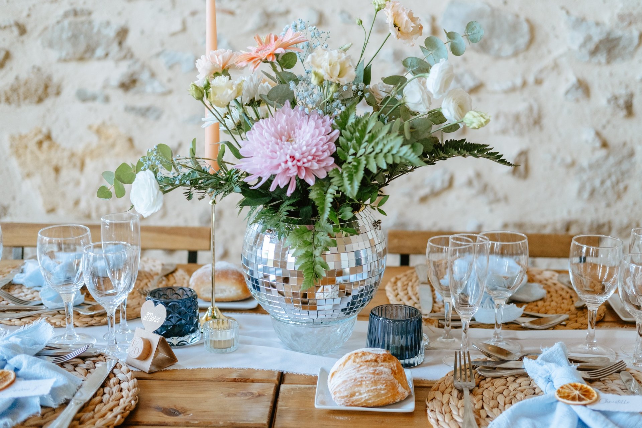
Could you tell me how far apart the empty wine glass near (131,237) and the spot at (67,360) really are?
Approx. 21.6 cm
Could you tell me how far apart the square white plate near (332,405) and the wicker charger near (542,306) really are?
Approx. 49.0 cm
Could you tell me how far apart the spot at (182,232) and the dusted bread roll near (368,379) really are?
Approx. 85.1 cm
Could you tell me how far apart the spot at (80,365) and the spot at (142,188) really are?
Approx. 25.4 cm
distance camera the wicker charger near (542,306)
Approx. 141.5 cm
Is the empty wine glass near (131,237) located more distant from the camera compared to the dusted bread roll near (368,379)?
Yep
